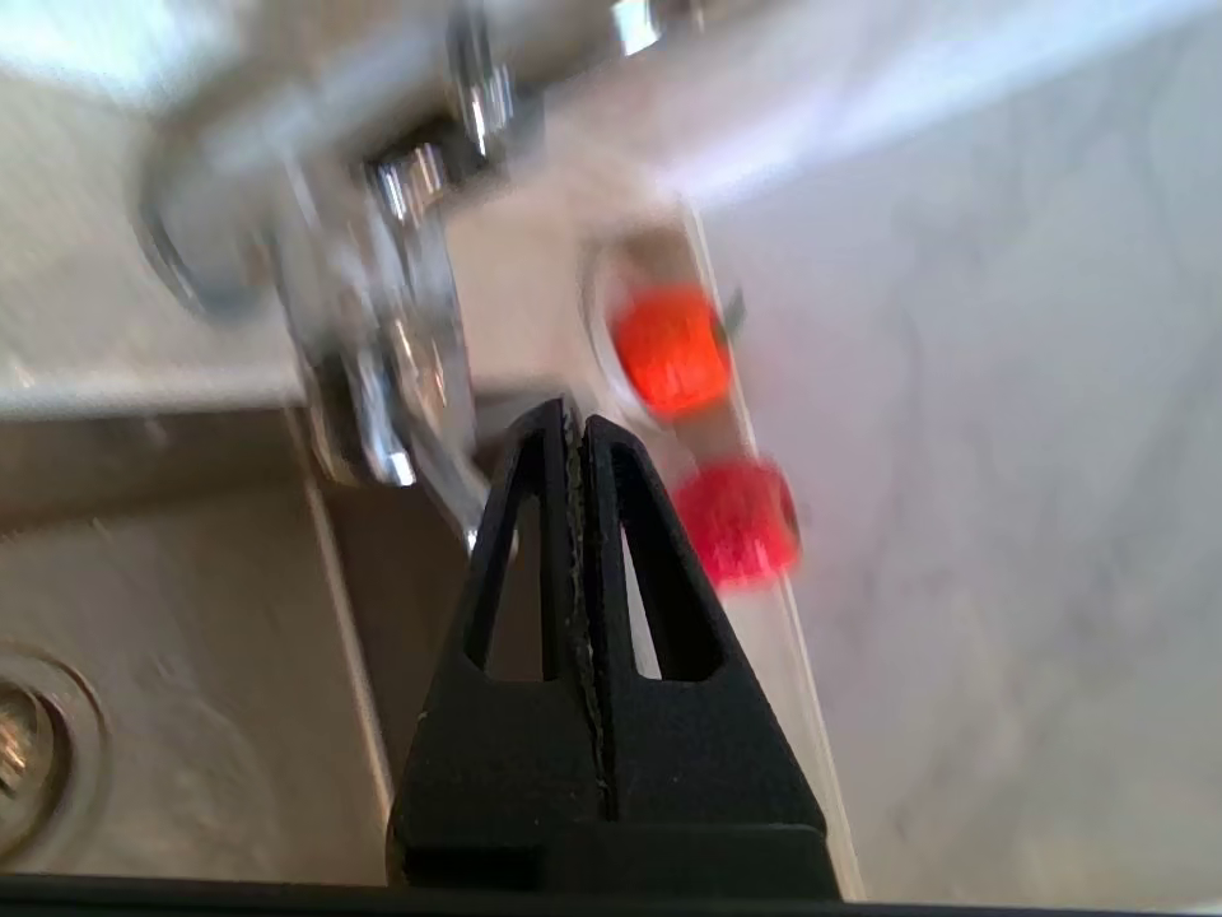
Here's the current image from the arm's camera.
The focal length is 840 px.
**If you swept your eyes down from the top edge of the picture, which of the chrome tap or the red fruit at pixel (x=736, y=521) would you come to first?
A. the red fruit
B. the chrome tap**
B

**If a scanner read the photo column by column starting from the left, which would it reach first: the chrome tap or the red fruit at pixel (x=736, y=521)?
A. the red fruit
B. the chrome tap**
B

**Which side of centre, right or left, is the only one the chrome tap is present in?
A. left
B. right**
A

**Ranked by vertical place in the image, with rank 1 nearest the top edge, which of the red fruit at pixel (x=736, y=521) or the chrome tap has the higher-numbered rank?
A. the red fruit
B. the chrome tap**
A

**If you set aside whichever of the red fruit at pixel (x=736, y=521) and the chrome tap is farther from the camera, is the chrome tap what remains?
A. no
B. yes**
B

